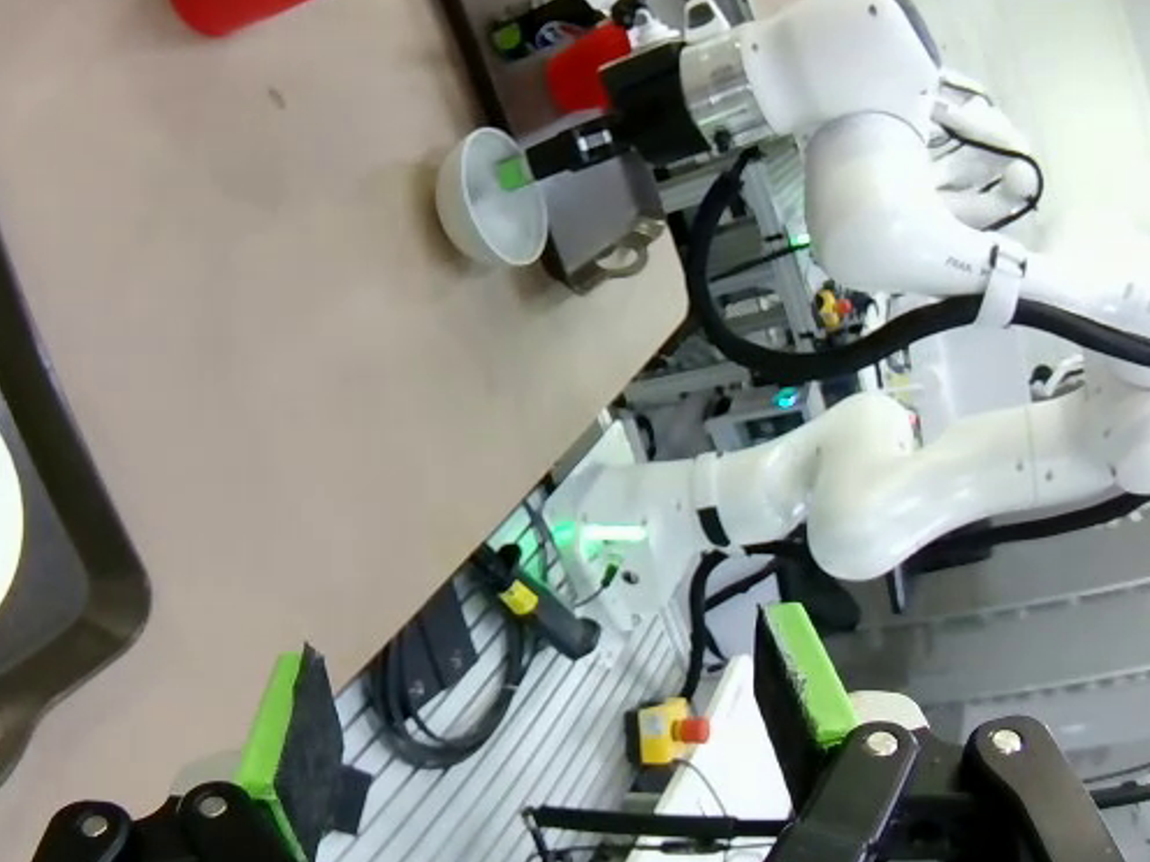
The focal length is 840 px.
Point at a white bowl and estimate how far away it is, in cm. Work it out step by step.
Pixel: (497, 225)
Endpoints: (459, 144), (520, 264)
Span in pixels = √((520 - 459)² + (264 - 144)²) = 135 px
Actual span ≈ 11.5 cm
Depth = focal length · actual span / span in pixels = 840 · 11.5 / 135 = 71.6 cm
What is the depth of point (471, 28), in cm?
74.7
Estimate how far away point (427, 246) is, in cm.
72.5
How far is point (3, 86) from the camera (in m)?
0.40
